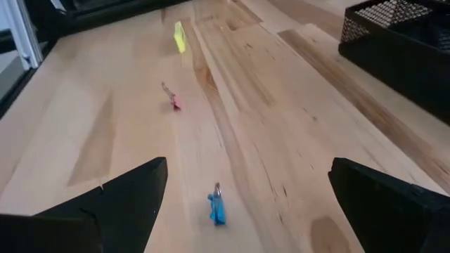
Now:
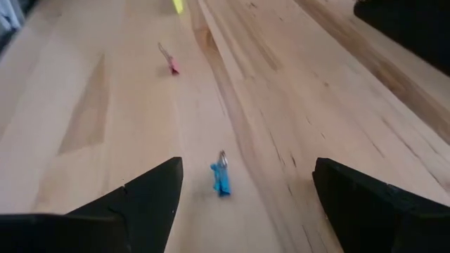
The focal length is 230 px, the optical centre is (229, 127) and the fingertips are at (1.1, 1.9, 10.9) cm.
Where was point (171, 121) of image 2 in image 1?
[173, 155]
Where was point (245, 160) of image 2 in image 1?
[239, 191]
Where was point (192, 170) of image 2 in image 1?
[191, 202]
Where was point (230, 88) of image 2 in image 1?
[227, 123]
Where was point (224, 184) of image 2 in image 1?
[219, 213]
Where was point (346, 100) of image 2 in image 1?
[333, 133]
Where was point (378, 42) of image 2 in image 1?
[361, 79]
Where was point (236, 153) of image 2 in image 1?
[232, 185]
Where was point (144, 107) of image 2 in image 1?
[147, 142]
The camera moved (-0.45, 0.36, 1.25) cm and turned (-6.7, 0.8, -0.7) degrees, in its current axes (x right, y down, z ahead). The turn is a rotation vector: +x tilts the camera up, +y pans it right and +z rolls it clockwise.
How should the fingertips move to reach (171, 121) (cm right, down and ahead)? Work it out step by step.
Same point in image 1: (173, 155)
Lens distortion: small
Without the rotation = (173, 155) rotated by (6.7, -0.8, 0.7) degrees = (170, 127)
Disparity in y = 127 - 121 = 6 px, too small to triangulate
Depth by eye ≈ 15.2 cm
Right of the camera = (x - centre x) × depth / focal length = (171 - 229) × 15.2 / 230 = -3.8 cm
Down from the camera = (y - centre y) × depth / focal length = (121 - 127) × 15.2 / 230 = -0.4 cm
Offset = (right, down, depth) - fingertips = (-3.8, -0.4, 15.2) - (1.1, 1.9, 10.9) = (-4.9, -2.3, 4.3) cm
Between the fingers? no
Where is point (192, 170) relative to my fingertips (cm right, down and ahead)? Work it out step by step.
Same point in image 1: (191, 202)
Lens distortion: small
Without the rotation = (191, 202) rotated by (6.7, -0.8, 0.7) degrees = (188, 173)
Disparity in x = 188 - 192 = -4 px, too small to triangulate
Depth by eye ≈ 12.7 cm
Right of the camera = (x - centre x) × depth / focal length = (192 - 229) × 12.7 / 230 = -2.0 cm
Down from the camera = (y - centre y) × depth / focal length = (170 - 127) × 12.7 / 230 = 2.4 cm
Offset = (right, down, depth) - fingertips = (-2.0, 2.4, 12.7) - (1.1, 1.9, 10.9) = (-3.1, 0.5, 1.8) cm
Between the fingers? maybe
